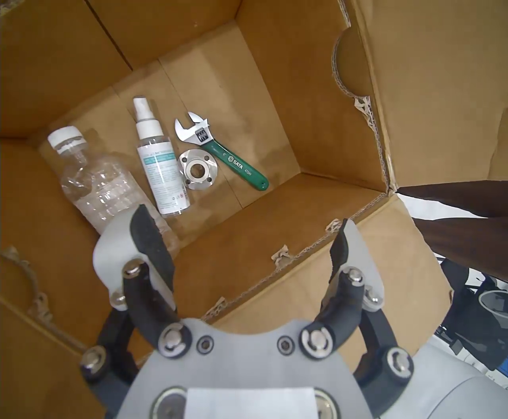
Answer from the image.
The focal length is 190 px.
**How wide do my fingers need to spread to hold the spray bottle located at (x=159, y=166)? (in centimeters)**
That'd be about 4.1 cm.

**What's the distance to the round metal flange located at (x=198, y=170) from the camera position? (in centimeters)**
Depth: 26.5 cm.

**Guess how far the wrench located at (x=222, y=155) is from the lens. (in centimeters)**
26.0 cm, roughly.

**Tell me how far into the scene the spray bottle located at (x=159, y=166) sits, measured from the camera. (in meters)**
It's roughly 0.220 m from the lens.

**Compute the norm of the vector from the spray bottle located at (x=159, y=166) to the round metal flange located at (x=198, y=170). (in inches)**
About 2.2 in, straight-line.

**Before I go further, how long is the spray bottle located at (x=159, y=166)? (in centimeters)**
14.4 cm or so.

